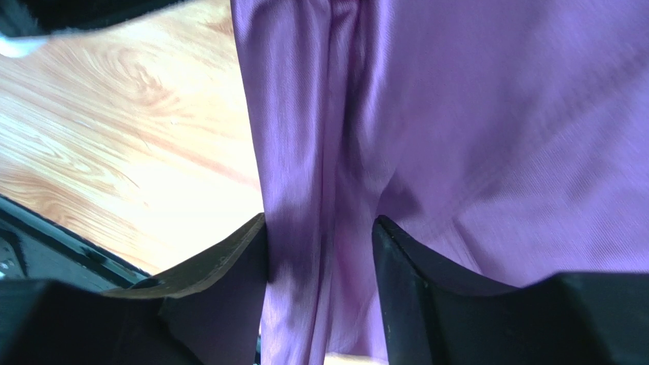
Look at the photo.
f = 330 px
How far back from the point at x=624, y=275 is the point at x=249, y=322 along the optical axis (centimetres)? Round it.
7 cm behind.
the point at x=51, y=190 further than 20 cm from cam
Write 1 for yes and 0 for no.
1
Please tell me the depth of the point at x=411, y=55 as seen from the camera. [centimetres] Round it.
Around 12 cm.
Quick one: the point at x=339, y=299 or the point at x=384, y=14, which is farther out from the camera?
Probably the point at x=339, y=299.
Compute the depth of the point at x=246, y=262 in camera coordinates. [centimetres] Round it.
Roughly 10 cm.
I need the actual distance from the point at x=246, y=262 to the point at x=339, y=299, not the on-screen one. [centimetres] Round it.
Roughly 9 cm.
